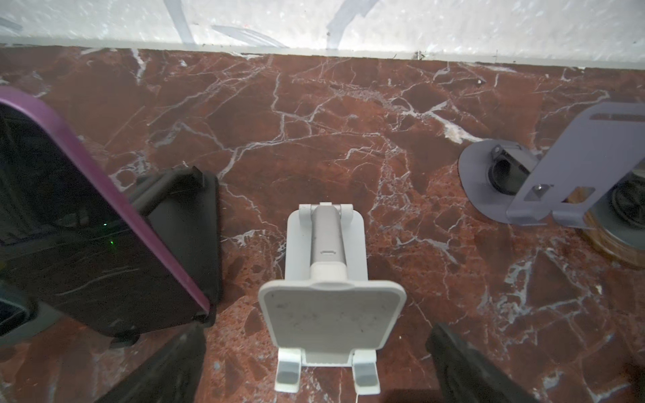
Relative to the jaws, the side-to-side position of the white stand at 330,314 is 9 millimeters right.
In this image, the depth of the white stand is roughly 109 millimeters.
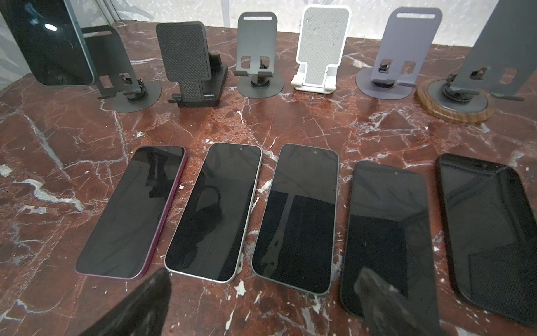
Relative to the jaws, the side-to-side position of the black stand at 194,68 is 93 millimeters left.
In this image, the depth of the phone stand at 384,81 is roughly 265 millimeters.
